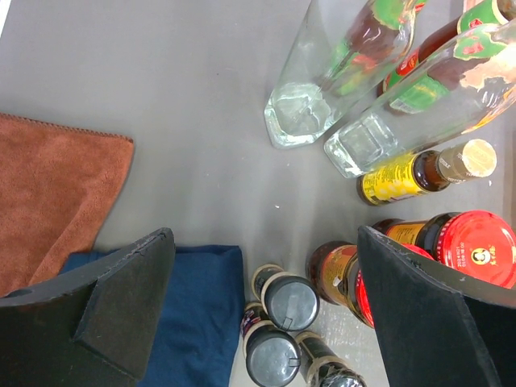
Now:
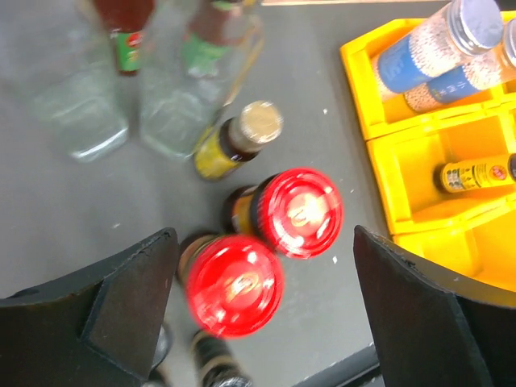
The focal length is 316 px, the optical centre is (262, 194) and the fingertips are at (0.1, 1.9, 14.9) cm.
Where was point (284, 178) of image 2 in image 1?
[473, 216]
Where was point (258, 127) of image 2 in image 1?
[475, 161]
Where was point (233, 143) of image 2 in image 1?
[437, 169]
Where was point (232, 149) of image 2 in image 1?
[427, 175]
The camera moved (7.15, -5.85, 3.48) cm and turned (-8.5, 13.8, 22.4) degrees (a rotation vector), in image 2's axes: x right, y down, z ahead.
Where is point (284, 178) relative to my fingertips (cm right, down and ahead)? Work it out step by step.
Match in image 1: (473, 216)
Lens distortion: small
Without the rotation = (473, 216) rotated by (8.5, -13.8, -22.4) degrees = (366, 110)
Disparity in x = 366 − 284 = 82 px
Pixels from centre = 366 − 262 = 104 px
Depth = (focal length × move right − pixels from centre × move ahead) / disparity = (316 × 7.15 − 104 × 3.48) / 82 = (2259.4 − 361.92) / 82 = 1897.48 / 82 = 23.1 cm
Right of the camera = (x − centre x) × depth / focal length = (284 − 262) × 23.1 / 316 = 1.6 cm
Down from the camera = (y − centre y) × depth / focal length = (178 − 194) × 23.1 / 316 = -1.2 cm
Offset = (right, down, depth) − fingertips = (1.6, -1.2, 23.1) − (0.1, 1.9, 14.9) = (1.5, -3.1, 8.2) cm
Between the fingers? no
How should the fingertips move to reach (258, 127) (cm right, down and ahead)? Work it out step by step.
Match in image 1: (475, 161)
Lens distortion: small
Without the rotation = (475, 161) rotated by (8.5, -13.8, -22.4) degrees = (352, 60)
Disparity in x = 352 − 258 = 94 px
Pixels from centre = 352 − 262 = 90 px
Depth = (focal length × move right − pixels from centre × move ahead) / disparity = (316 × 7.15 − 90 × 3.48) / 94 = (2259.4 − 313.2) / 94 = 1946.2 / 94 = 20.7 cm
Right of the camera = (x − centre x) × depth / focal length = (258 − 262) × 20.7 / 316 = -0.3 cm
Down from the camera = (y − centre y) × depth / focal length = (127 − 194) × 20.7 / 316 = -4.4 cm
Offset = (right, down, depth) − fingertips = (-0.3, -4.4, 20.7) − (0.1, 1.9, 14.9) = (-0.4, -6.3, 5.8) cm
Between the fingers? no
